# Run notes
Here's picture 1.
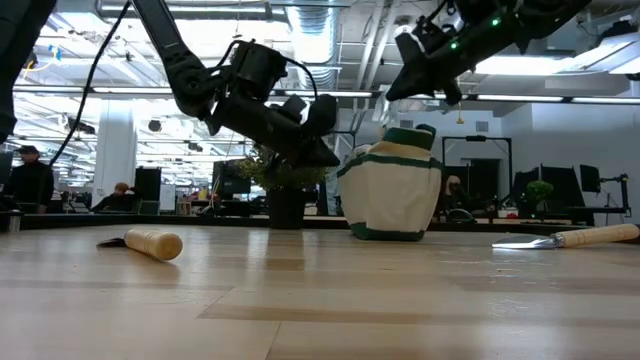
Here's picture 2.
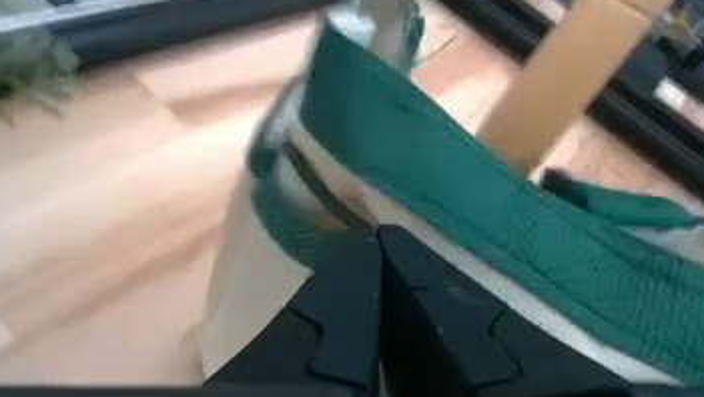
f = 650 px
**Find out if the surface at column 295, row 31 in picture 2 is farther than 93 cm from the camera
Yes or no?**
No.

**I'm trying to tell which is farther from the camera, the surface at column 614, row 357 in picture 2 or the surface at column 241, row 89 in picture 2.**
The surface at column 241, row 89 in picture 2 is further.

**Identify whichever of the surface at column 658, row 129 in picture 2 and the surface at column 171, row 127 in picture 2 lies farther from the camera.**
The surface at column 658, row 129 in picture 2, by depth.

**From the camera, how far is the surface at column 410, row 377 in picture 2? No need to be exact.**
About 8 cm from the camera.

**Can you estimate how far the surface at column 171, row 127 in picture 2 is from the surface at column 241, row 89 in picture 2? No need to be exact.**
About 6 cm apart.

